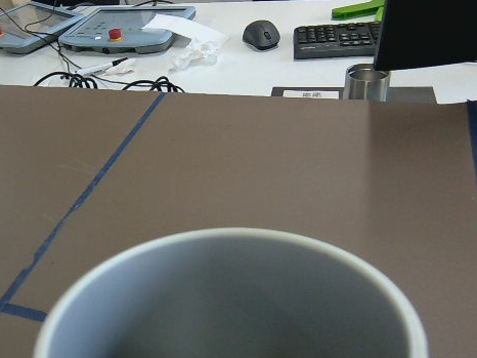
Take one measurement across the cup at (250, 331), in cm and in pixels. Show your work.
True size ~ 9.0 cm
Opposite edges: (40, 331), (424, 331)
Size in pixels = 424 - 40 = 384 px
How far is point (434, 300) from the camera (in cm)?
36.7
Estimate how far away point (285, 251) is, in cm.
12.2
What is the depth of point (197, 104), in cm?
66.5
